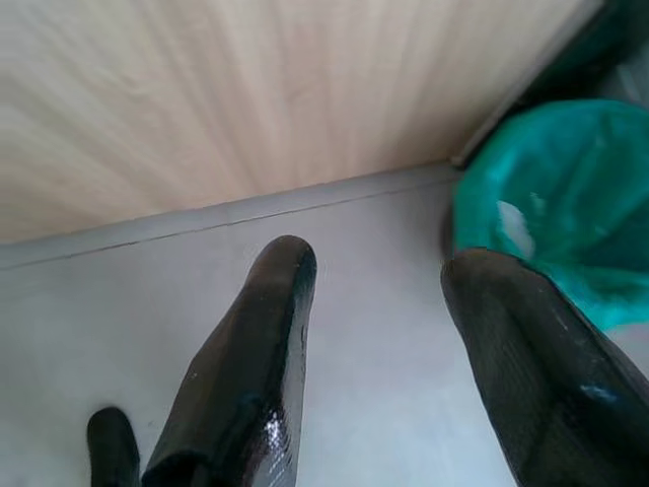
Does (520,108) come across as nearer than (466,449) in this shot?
Yes

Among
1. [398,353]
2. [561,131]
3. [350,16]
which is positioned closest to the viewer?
[350,16]

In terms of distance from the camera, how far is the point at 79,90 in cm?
32.7

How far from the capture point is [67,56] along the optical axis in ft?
0.942

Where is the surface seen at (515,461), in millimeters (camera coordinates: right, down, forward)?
(33, 39, 71)

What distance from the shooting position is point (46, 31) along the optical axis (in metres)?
0.263

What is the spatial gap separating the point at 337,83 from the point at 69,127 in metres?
0.251

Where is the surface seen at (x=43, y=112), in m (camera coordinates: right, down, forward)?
(-0.237, -0.104, 0.344)

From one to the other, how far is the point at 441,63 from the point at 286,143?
0.660 feet

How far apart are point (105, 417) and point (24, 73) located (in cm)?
54.4

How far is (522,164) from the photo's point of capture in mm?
503

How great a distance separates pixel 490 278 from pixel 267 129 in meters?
0.414

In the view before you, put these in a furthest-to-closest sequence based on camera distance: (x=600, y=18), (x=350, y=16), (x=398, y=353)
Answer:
(x=398, y=353), (x=600, y=18), (x=350, y=16)

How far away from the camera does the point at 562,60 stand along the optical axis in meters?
0.445

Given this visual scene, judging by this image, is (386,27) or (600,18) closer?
(386,27)

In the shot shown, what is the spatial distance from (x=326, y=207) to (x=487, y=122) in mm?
289

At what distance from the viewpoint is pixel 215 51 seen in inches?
12.44

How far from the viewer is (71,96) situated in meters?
0.332

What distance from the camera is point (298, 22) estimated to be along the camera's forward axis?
304mm

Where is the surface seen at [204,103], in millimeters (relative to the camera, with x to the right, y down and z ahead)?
(-113, -124, 383)

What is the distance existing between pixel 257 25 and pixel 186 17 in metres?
0.050

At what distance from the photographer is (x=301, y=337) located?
75 mm

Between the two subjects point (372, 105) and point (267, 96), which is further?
point (372, 105)
